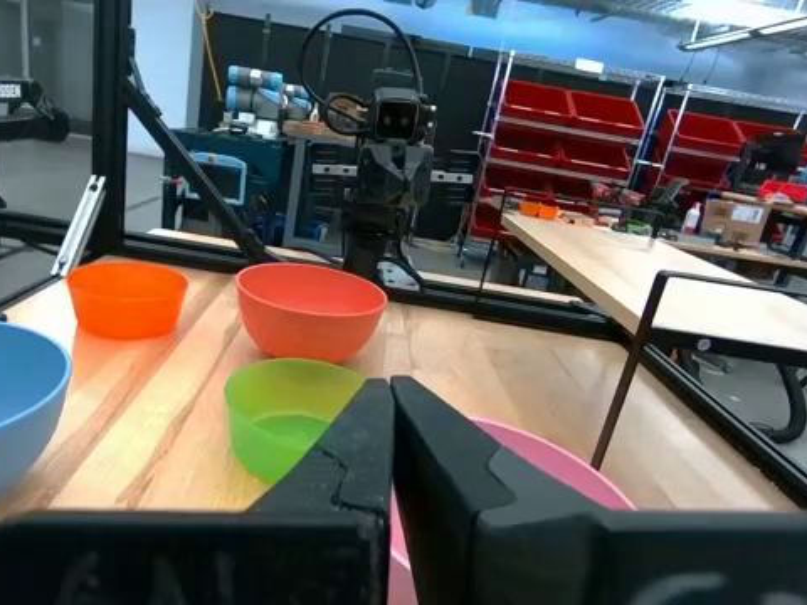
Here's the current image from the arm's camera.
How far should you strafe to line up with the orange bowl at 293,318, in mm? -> left: 43mm
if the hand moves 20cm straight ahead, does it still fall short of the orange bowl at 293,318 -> yes
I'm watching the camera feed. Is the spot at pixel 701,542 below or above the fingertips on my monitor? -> below
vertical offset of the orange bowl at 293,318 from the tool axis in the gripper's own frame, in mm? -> down: 116mm
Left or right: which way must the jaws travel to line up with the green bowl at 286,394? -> left
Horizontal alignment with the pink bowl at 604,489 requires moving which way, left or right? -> right
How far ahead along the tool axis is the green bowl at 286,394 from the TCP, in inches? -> roughly 11in
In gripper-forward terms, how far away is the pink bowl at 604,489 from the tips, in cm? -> roughly 13cm
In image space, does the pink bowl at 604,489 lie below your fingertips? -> yes
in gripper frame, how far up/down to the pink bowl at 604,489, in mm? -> down: 128mm
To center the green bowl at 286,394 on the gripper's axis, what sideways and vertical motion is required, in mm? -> left: 46mm, down: 160mm
